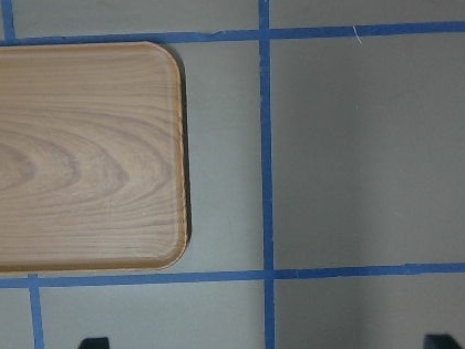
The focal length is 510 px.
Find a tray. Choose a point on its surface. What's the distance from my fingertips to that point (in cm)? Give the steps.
Where the fingertips would meet: at (263, 348), depth ≈ 16.0 cm
Tray: at (26, 157), depth ≈ 50.5 cm
Ahead = object depth - fingertip depth = 50.5 - 16.0 = 34.5 cm
Right of the fingertips ≈ -20.8 cm
Down from the fingertips ≈ -6.2 cm
Distance = √(ahead² + right² + down²) = √(34.5² + (-20.8)² + (-6.2)²) = 40.8 cm
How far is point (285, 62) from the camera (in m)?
0.491
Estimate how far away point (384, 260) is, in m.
0.523
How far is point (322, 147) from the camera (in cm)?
50.4
